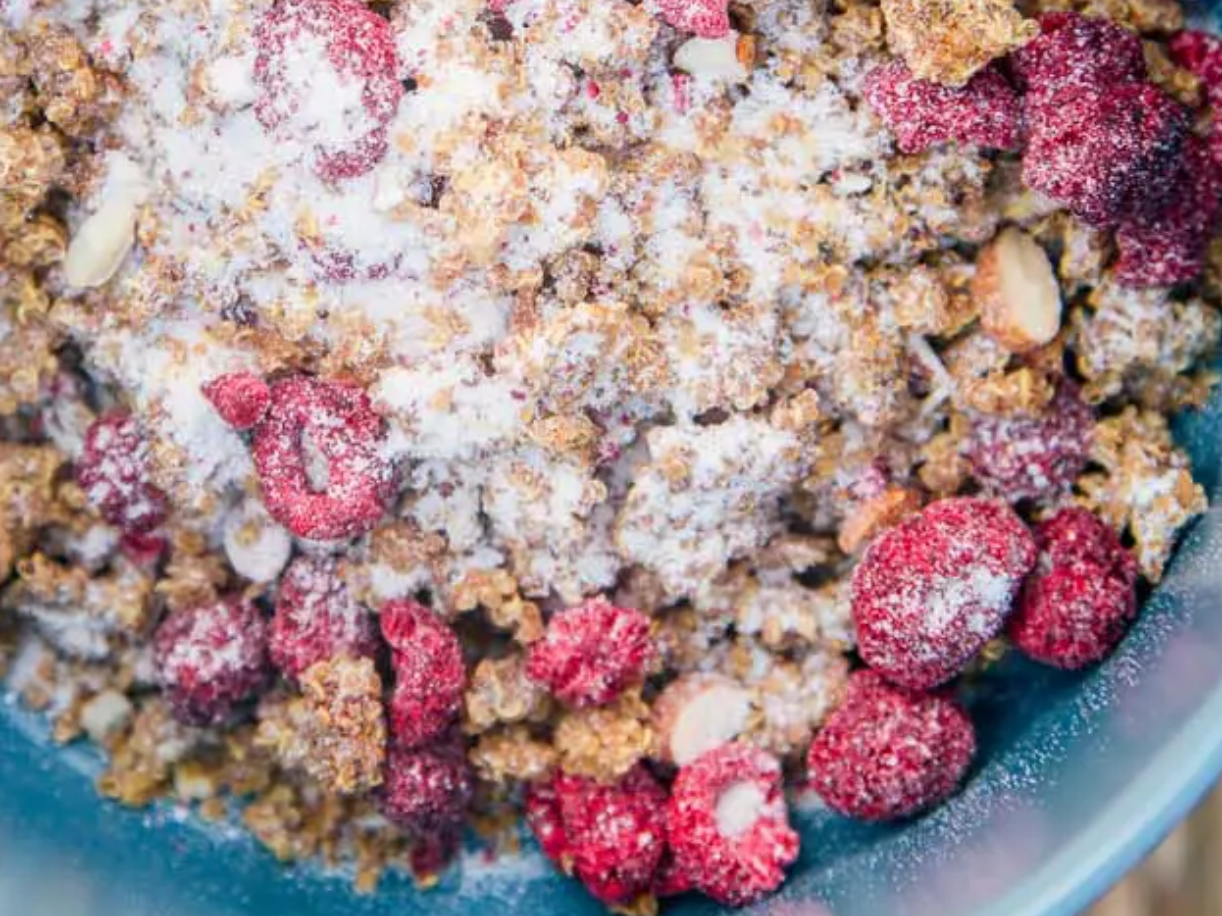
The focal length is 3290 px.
check: width of the red raspberry near <940, 589> < 3 centimetres?
Options: Yes | No
Yes
